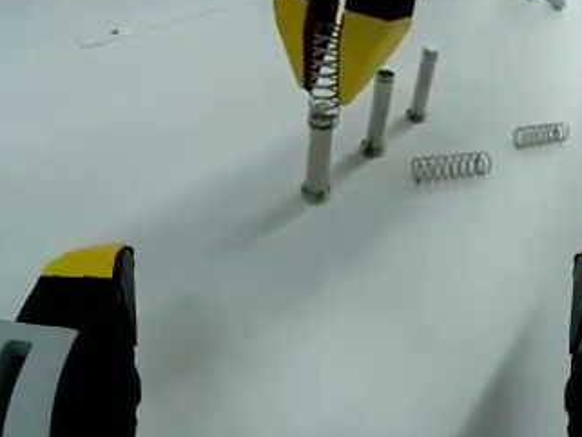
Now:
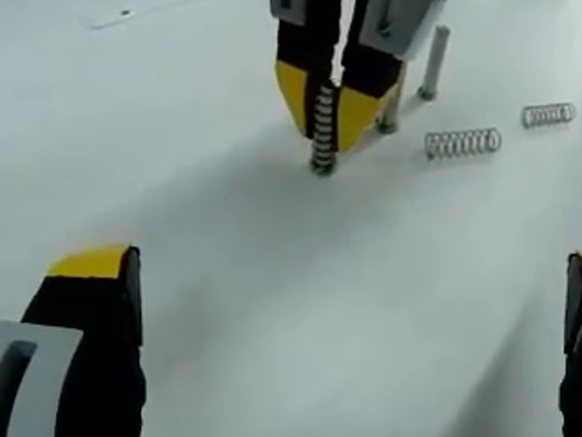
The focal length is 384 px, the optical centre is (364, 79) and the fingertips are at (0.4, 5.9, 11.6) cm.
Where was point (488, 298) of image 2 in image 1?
[486, 317]
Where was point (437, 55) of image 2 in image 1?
[426, 76]
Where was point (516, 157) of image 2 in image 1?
[508, 179]
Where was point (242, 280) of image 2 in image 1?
[240, 299]
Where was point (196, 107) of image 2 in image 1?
[190, 128]
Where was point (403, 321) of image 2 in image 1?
[394, 343]
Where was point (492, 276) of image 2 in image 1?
[484, 298]
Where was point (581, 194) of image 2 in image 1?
[575, 214]
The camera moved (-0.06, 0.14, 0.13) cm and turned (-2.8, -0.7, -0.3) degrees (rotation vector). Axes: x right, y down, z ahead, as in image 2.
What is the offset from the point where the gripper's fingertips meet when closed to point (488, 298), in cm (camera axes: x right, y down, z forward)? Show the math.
Same point in image 1: (486, 317)
Lens distortion: too large to triangulate
Estimated depth: about 15.4 cm
Right of the camera: about 5.9 cm
Down from the camera: about 10.4 cm
Offset = (right, down, depth) - fingertips = (5.9, 10.4, 15.4) - (0.4, 5.9, 11.6) = (5.5, 4.5, 3.8) cm
Would the fingertips close on that exact spot? no
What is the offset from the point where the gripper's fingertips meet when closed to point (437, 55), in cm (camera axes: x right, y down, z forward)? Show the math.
Same point in image 1: (426, 76)
Lens distortion: small
Corrected for the turn = (426, 76) rotated by (2.8, 0.7, 0.3) degrees = (431, 58)
Disparity in x = 431 - 437 = -6 px, too small to triangulate
Estimated depth: about 28.3 cm
Right of the camera = (x - centre x) * depth / focal length = (437 - 364) * 28.3 / 384 = 5.4 cm
Down from the camera = (y - centre y) * depth / focal length = (55 - 79) * 28.3 / 384 = -1.8 cm
Offset = (right, down, depth) - fingertips = (5.4, -1.8, 28.3) - (0.4, 5.9, 11.6) = (5.0, -7.7, 16.7) cm
Would the fingertips close on that exact spot? no
